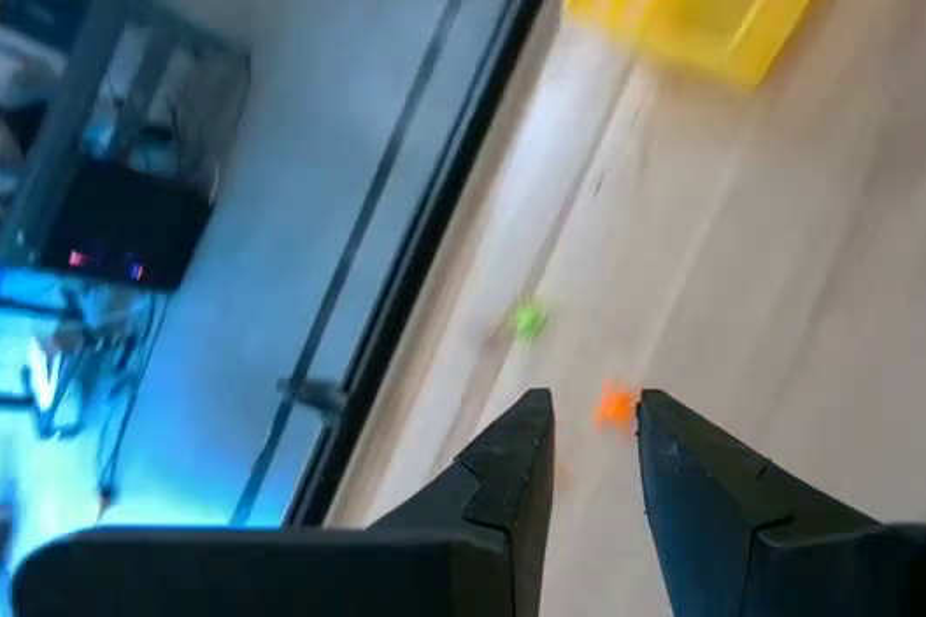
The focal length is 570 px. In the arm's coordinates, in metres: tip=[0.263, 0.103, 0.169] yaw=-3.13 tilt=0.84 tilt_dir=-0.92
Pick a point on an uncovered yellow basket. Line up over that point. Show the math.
Uncovered yellow basket: at (704, 41)
Spot straight below the gripper: (799, 461)
Offset right in the image ≈ -0.006 m
Offset up in the image ≈ 0.184 m
Image right, in the arm's axes = (cos(yaw), sin(yaw)) = (cos(-3.13), sin(-3.13)) = (-1.000, -0.012)
Image up, in the arm's axes = (-sin(yaw), cos(yaw)) = (0.012, -1.000)
Move = offset right × image right + offset up × image up = -0.006 × (-1.000, -0.012) + 0.184 × (0.012, -1.000) = (0.008, -0.184) m
Target = tip + move = (0.263, 0.103) + (0.008, -0.184) = (0.271, -0.081) m
Length of the move = √(0.008² + (-0.184)²) = 0.184 m
Lined up to begin with (within 0.02 m)? 0.184 ≥ 0.02, so no
